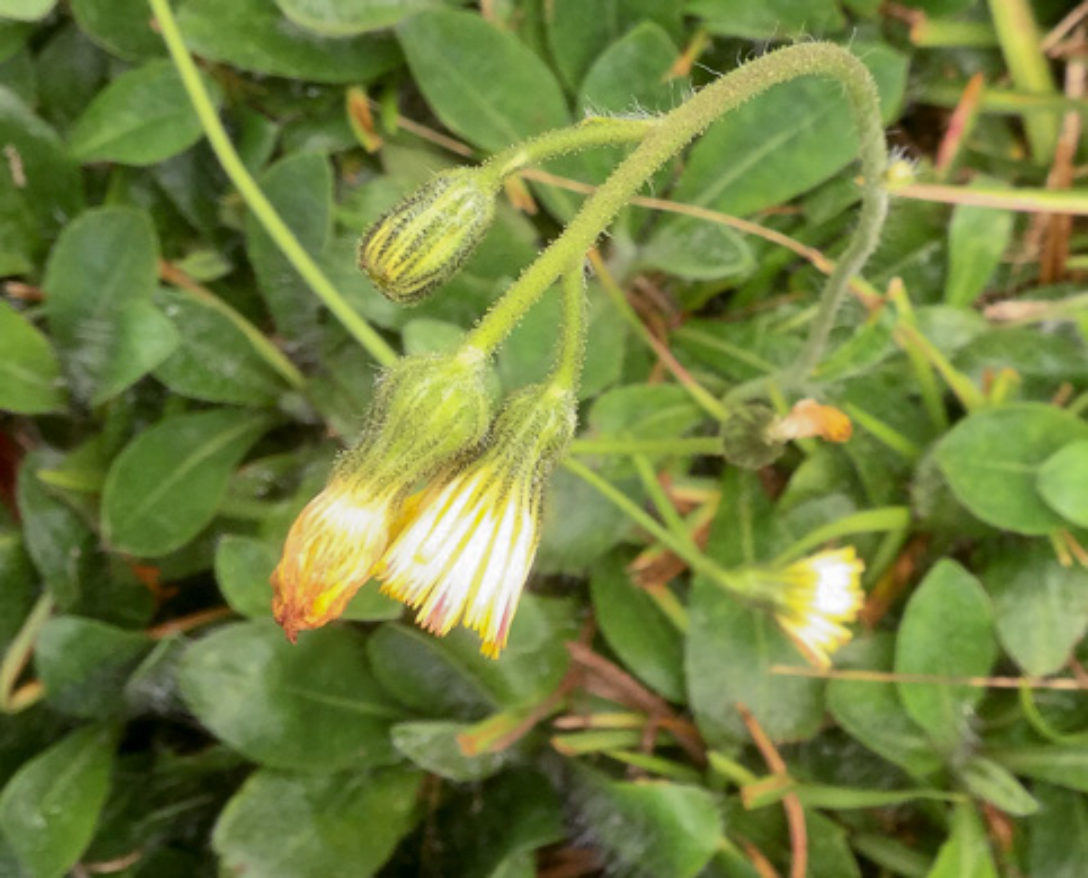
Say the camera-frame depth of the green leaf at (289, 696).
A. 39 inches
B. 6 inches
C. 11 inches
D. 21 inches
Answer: B.
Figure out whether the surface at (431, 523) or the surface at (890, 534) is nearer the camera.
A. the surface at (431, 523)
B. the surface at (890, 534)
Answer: A.
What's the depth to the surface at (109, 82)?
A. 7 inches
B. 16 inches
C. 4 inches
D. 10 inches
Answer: A.
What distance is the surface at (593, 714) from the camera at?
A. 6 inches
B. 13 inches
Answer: A.
